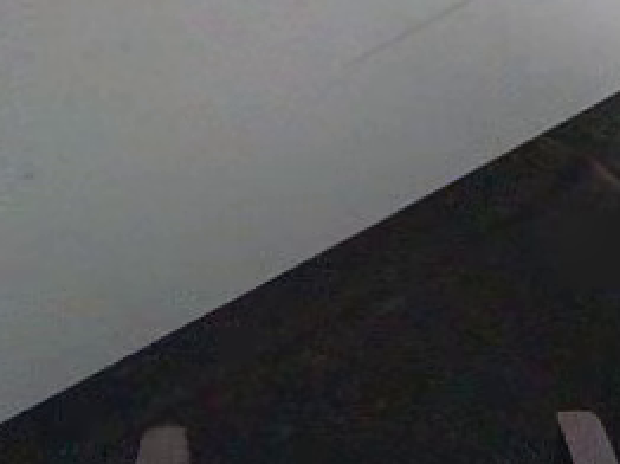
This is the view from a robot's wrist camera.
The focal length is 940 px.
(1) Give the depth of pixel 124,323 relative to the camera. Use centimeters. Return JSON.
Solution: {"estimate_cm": 76.0}
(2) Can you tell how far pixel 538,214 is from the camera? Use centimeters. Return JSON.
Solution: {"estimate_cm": 39.4}
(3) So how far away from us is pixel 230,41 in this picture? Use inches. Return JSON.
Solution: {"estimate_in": 26.9}
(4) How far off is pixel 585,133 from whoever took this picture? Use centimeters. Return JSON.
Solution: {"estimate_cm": 42.5}
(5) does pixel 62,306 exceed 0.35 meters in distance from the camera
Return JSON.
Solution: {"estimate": true}
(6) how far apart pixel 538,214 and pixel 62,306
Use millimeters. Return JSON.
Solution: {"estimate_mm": 451}
